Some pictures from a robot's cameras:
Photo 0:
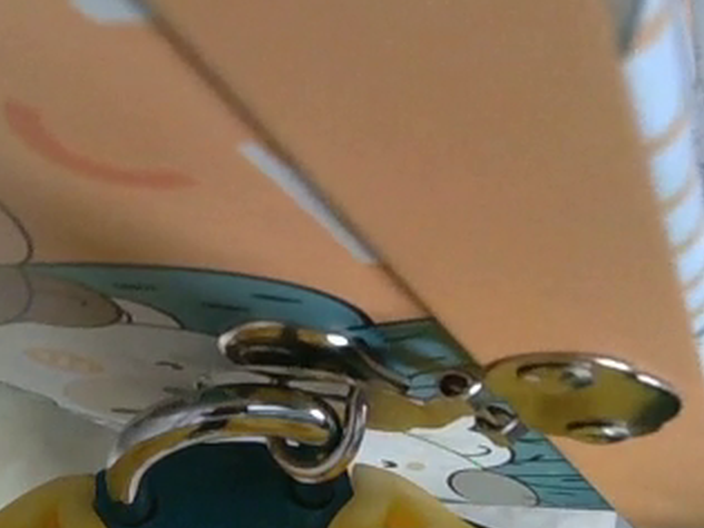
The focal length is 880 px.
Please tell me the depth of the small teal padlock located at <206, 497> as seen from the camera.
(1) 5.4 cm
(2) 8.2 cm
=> (2)
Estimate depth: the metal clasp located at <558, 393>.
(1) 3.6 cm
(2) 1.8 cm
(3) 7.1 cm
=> (3)
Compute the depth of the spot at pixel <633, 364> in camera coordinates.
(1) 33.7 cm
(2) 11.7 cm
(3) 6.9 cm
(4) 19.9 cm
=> (3)
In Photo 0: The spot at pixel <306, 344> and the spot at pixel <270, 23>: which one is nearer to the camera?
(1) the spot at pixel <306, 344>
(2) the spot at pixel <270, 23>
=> (2)
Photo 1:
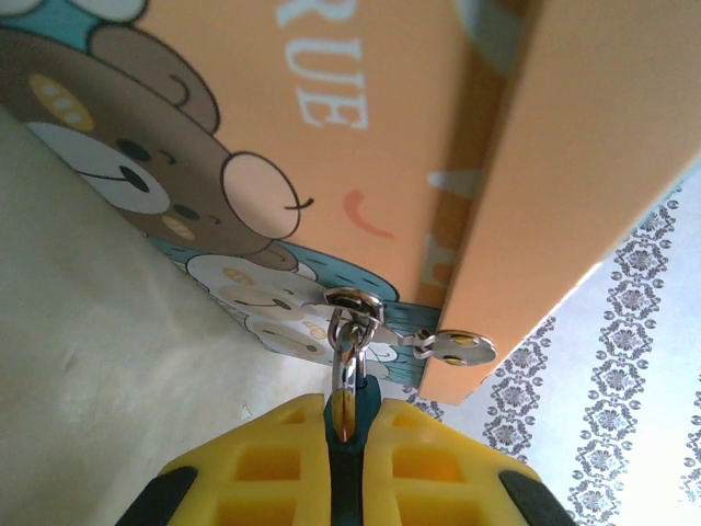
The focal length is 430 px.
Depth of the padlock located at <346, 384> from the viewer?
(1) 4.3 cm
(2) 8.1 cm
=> (2)
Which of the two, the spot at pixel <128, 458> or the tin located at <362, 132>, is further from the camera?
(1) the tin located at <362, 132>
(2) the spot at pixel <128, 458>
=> (2)
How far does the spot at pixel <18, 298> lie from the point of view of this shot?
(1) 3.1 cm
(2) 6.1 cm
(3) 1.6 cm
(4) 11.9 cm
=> (2)
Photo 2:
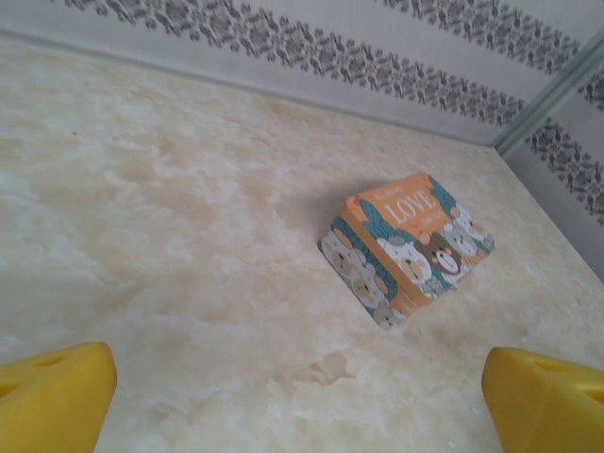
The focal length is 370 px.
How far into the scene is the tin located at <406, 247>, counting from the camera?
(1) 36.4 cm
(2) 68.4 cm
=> (1)
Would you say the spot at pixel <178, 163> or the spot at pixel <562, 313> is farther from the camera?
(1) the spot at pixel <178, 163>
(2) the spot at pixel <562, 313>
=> (2)
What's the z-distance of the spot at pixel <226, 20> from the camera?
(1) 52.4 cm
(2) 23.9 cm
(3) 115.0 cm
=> (1)
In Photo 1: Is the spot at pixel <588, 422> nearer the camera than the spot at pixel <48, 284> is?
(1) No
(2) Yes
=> (1)
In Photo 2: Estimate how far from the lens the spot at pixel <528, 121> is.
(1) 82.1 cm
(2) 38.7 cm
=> (1)
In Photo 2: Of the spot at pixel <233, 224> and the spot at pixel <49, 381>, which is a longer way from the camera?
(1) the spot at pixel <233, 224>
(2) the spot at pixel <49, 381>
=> (1)
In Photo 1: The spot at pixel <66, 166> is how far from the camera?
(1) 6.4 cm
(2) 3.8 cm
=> (1)
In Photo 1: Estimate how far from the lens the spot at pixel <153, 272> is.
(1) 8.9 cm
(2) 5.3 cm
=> (1)
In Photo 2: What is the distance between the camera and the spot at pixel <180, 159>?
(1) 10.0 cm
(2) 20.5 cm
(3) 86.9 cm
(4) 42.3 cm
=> (4)
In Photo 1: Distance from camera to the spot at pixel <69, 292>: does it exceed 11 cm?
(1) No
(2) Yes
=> (1)
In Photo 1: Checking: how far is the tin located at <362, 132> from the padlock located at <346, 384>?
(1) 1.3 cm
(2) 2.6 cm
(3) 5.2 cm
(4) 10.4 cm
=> (3)
